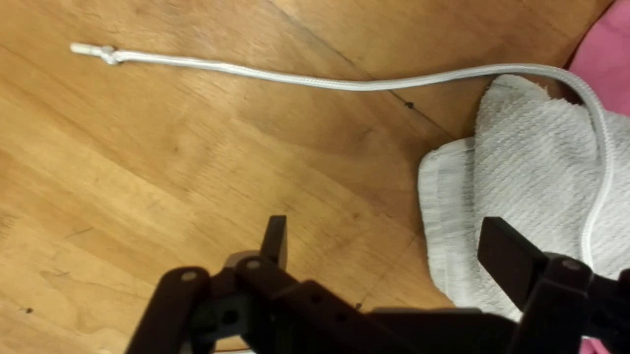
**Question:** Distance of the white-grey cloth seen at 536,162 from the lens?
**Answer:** 232 mm

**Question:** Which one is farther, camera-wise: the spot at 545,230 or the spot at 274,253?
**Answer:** the spot at 545,230

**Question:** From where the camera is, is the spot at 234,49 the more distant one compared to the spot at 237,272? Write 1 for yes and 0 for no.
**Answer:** 1

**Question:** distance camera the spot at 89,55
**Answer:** 241 mm

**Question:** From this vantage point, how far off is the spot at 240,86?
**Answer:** 249 mm

